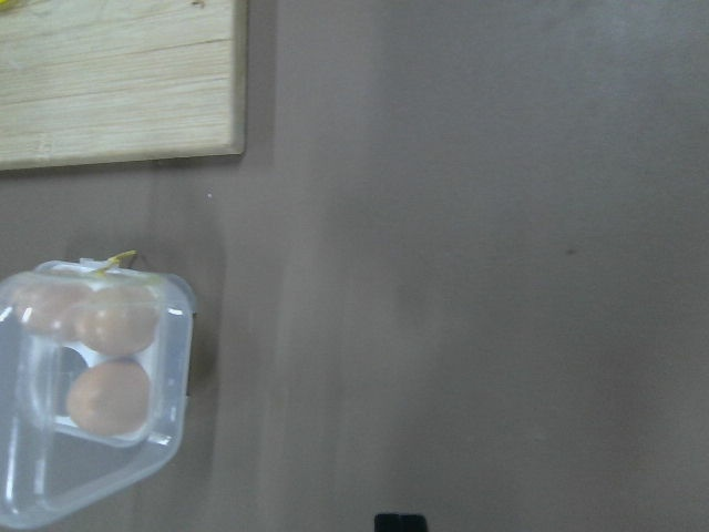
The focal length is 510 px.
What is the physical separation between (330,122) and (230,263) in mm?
103

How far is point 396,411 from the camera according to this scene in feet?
0.910

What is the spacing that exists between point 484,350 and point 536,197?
8.2 cm

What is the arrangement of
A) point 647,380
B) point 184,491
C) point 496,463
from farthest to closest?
1. point 184,491
2. point 496,463
3. point 647,380

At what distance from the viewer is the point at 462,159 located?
27.0 centimetres

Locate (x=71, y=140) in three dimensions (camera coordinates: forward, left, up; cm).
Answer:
(33.4, 18.5, 8.1)

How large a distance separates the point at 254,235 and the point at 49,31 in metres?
0.204

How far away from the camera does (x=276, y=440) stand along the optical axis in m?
0.299

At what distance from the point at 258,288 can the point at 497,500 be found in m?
0.173

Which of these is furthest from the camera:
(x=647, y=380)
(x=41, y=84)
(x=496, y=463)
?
(x=41, y=84)

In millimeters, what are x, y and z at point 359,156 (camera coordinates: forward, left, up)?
(288, -2, 60)

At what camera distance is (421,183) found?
0.908ft

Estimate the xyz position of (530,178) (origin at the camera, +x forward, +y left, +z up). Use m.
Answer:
(0.260, -0.088, 0.043)

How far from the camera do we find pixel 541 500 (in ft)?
0.831

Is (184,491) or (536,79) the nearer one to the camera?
(536,79)

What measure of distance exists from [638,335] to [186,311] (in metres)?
0.238

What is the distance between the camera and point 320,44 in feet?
0.973

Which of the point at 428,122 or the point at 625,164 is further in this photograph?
the point at 428,122

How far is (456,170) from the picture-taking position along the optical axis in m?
0.271

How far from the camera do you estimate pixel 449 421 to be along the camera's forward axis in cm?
26.8

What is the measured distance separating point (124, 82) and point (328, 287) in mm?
184

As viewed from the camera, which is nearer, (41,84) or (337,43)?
(337,43)

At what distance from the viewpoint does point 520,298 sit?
0.259 meters
